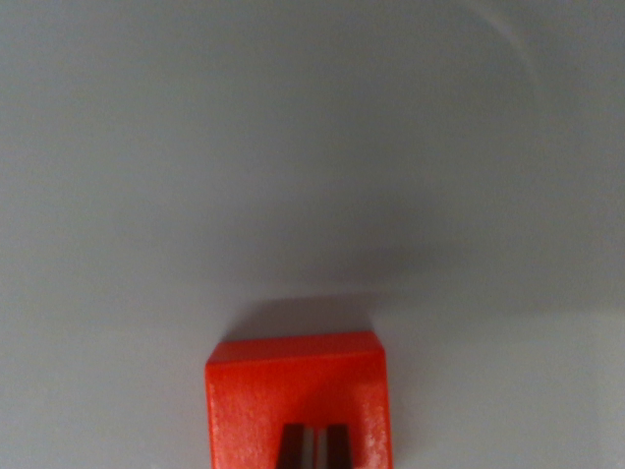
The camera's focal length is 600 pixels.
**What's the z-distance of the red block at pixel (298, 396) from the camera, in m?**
0.148 m

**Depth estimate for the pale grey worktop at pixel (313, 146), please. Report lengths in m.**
0.165 m

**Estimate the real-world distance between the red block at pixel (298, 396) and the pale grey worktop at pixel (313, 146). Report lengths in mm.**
67 mm

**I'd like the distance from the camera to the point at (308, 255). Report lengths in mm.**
166 mm

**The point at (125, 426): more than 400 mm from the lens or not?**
no

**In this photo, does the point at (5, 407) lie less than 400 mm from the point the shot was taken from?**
yes

